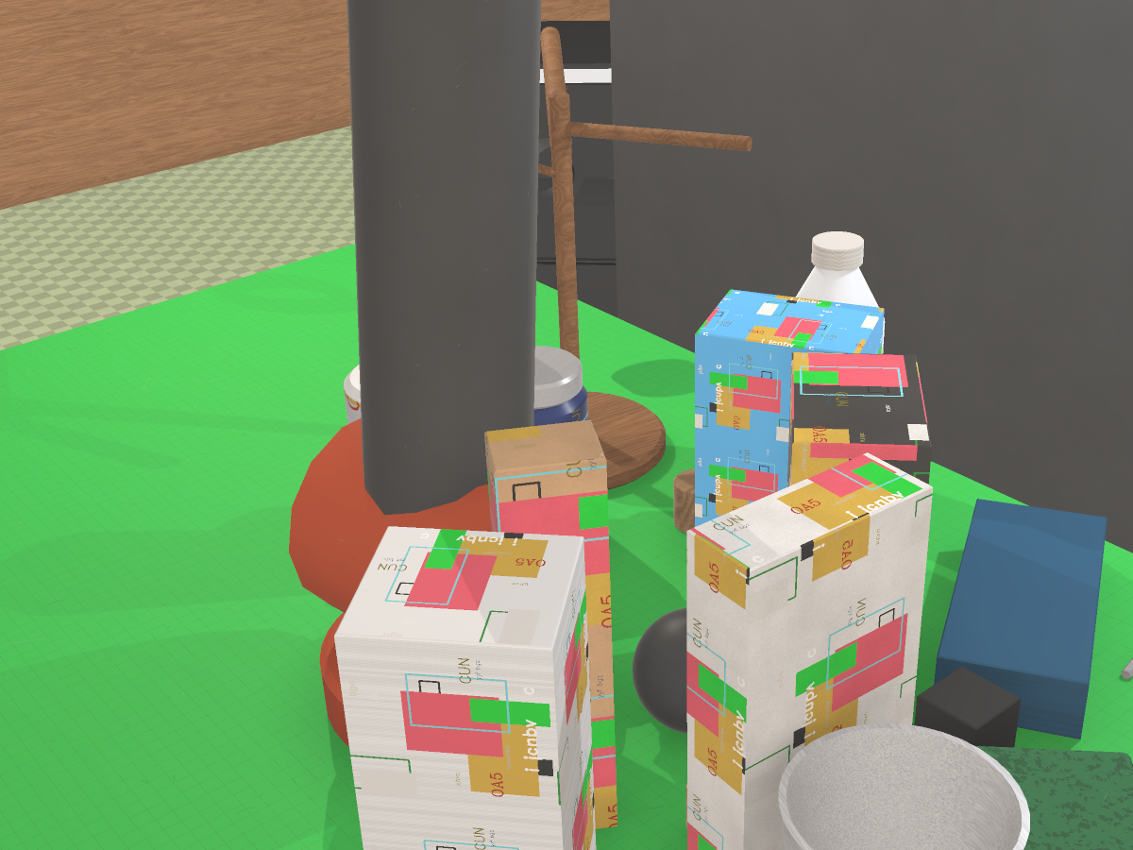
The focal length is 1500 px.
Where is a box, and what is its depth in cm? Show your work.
Location: (1028, 609)
Endpoints: (948, 607), (1094, 628)
Apparent span = sqrt((1094 - 948)^2 + (628 - 607)^2) = 148 px
Actual span: about 7.2 cm
Distance from the camera = focal length * actual span / apparent span = 1500 * 7.2 / 148 = 73.0 cm
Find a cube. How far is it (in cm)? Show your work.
Location: (970, 709)
Endpoints: (925, 691), (1017, 722)
Apparent span = sqrt((1017 - 925)^2 + (722 - 691)^2) = 97 px
Actual span: about 4.5 cm
Distance from the camera = focal length * actual span / apparent span = 1500 * 4.5 / 97 = 69.6 cm
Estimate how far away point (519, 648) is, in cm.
50.0
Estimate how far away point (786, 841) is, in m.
0.56
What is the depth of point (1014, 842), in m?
0.55
